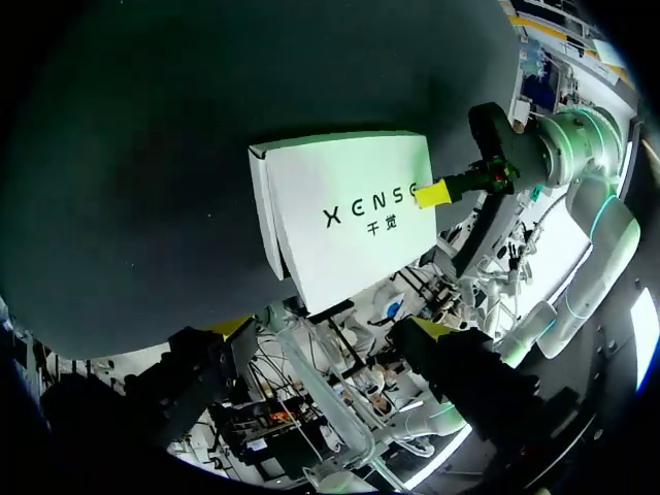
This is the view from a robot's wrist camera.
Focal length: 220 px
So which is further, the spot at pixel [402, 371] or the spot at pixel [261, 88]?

The spot at pixel [402, 371]

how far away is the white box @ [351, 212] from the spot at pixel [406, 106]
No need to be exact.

17 centimetres

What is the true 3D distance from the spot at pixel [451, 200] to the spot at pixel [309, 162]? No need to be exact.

14 centimetres

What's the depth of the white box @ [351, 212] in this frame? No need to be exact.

19 centimetres

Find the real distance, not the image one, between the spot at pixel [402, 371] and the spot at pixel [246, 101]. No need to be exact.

634 centimetres

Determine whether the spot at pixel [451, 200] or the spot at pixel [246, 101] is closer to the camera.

The spot at pixel [246, 101]

